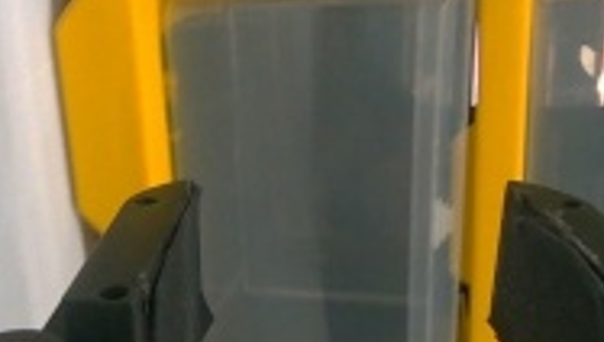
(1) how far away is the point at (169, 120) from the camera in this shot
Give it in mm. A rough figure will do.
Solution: 192
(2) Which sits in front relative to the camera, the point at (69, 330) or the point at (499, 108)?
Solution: point at (69, 330)
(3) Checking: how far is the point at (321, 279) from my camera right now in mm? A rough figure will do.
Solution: 195
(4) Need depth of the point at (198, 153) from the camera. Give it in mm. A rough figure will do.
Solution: 194
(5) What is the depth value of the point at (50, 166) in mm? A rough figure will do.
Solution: 181
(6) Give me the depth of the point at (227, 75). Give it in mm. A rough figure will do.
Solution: 187
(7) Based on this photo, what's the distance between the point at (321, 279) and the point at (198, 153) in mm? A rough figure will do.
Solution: 49
